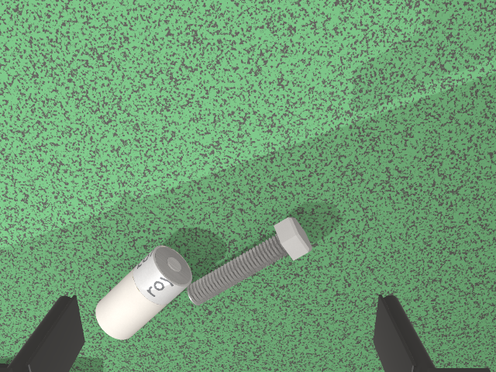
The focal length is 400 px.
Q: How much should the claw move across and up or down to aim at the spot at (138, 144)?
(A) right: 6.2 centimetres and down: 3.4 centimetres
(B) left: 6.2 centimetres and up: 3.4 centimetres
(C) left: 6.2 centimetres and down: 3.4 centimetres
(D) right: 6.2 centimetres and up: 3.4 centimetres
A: (B) left: 6.2 centimetres and up: 3.4 centimetres
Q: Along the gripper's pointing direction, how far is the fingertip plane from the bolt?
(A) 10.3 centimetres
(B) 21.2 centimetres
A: (A) 10.3 centimetres
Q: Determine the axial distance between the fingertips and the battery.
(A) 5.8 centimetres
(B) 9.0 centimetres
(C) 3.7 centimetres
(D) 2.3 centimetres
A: (B) 9.0 centimetres
